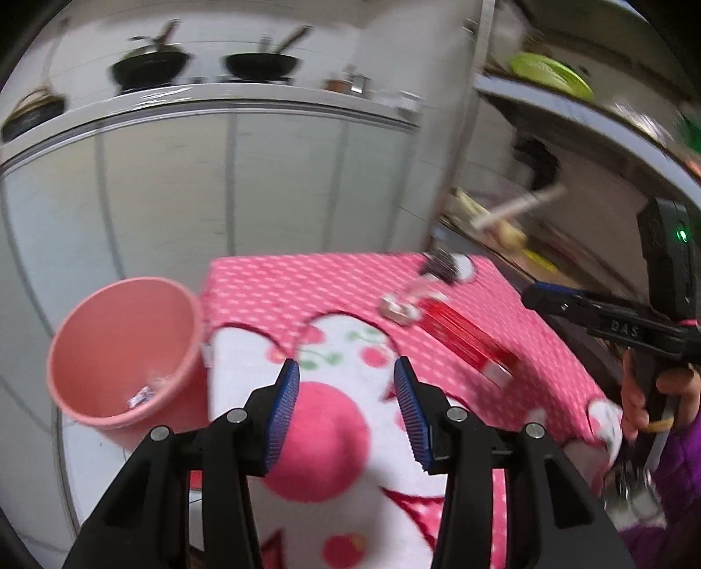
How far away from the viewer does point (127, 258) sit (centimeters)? approximately 61.1 cm
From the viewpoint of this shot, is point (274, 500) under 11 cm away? no
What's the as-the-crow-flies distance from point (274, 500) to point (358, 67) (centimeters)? approximately 170.0 cm
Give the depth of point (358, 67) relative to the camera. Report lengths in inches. approximately 42.9 in
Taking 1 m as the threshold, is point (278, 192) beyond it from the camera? no
